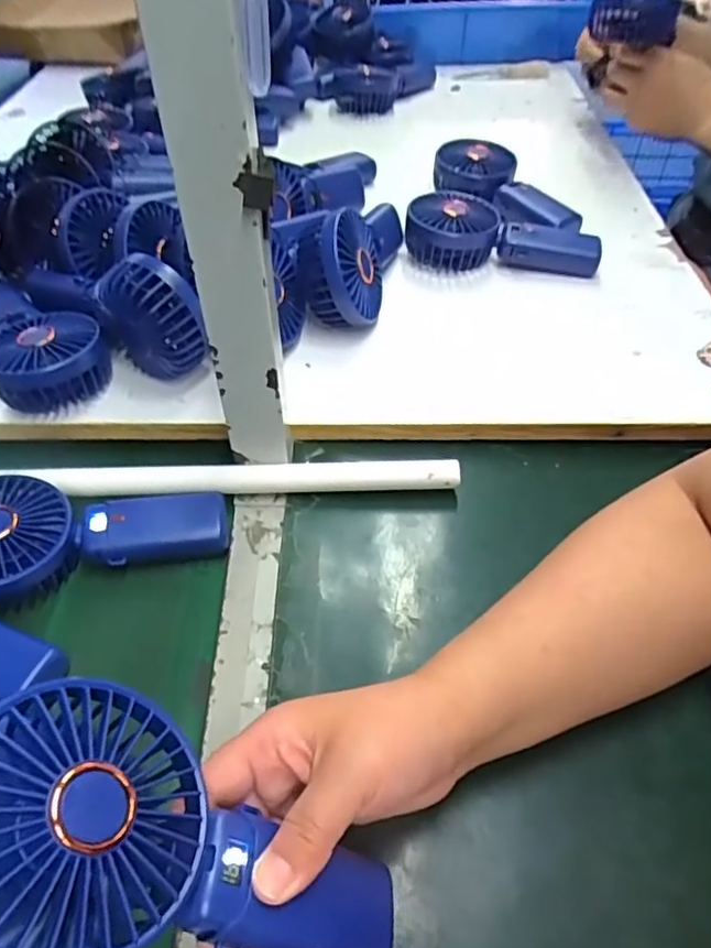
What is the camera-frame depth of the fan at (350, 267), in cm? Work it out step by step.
Edge pixels: (350, 208), (350, 328)
Physical size across the view ≈ 10.4 cm
Size in pixels = 328 − 208 = 120 px
Focal length ≈ 630 px
Depth = focal length × physical size / size in pixels = 630 × 10.4 / 120 = 54.6 cm
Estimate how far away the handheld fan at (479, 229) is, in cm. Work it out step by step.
Edge pixels: (405, 231), (599, 239)
Physical size across the view ≈ 18.9 cm
Size in pixels = √((599 − 405)² + (239 − 231)²) = 194 px
Depth = focal length × physical size / size in pixels = 630 × 18.9 / 194 = 61.4 cm
